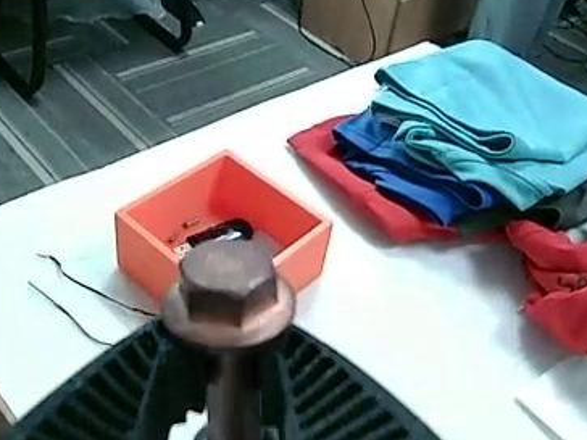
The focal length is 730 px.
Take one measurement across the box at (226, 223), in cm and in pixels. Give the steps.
Physical span ≈ 13.1 cm
Edge pixels: (117, 230), (323, 217)
Apparent span = √((323 - 117)² + (230 - 217)²) = 206 px
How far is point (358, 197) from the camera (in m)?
0.533
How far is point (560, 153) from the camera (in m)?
0.546
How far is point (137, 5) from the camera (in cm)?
192.9
